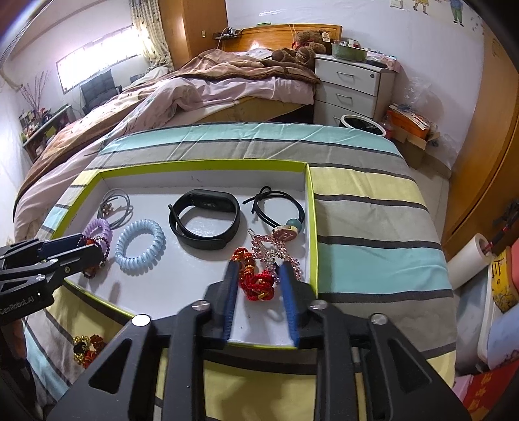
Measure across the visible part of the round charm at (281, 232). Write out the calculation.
Physical size ≈ 1.9 cm
Edge pixels: (272, 231), (297, 235)
Size in the image = sqrt((297 - 272)^2 + (235 - 231)^2) = 25 px
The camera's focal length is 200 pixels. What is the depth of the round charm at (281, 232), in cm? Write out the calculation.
Distance = focal length * physical size / size in the image = 200 * 1.9 / 25 = 15.2 cm
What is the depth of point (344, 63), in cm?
74.1
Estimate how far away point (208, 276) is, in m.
0.144
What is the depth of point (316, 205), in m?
0.185
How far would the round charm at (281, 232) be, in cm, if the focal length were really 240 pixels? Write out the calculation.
Distance = focal length * physical size / size in the image = 240 * 1.9 / 25 = 18.2 cm
